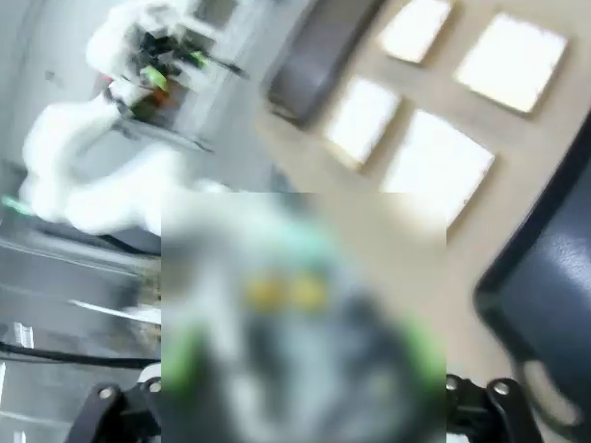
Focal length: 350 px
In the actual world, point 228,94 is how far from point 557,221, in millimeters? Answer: 4049
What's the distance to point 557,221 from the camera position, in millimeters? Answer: 289
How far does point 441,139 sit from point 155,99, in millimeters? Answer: 3703
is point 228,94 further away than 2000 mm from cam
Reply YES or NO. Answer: YES.
